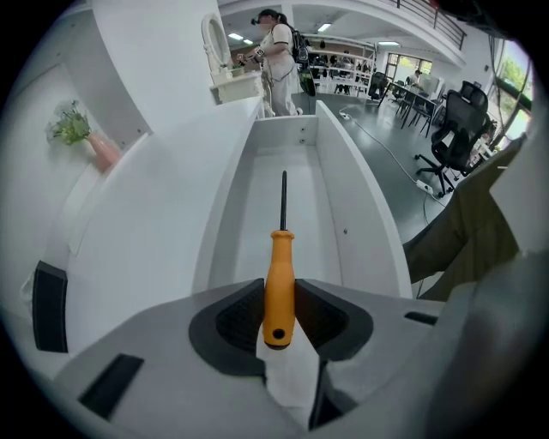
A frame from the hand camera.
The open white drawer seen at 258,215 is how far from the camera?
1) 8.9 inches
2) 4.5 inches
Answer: 1
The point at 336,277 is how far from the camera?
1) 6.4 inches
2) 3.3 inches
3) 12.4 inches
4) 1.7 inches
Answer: 1
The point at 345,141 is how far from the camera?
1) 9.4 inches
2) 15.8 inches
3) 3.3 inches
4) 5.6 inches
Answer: 4
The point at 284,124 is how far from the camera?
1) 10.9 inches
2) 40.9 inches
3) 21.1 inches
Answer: 1
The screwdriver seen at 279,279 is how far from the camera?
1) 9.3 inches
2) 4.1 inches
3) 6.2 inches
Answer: 2
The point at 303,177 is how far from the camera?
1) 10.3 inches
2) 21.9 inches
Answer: 1
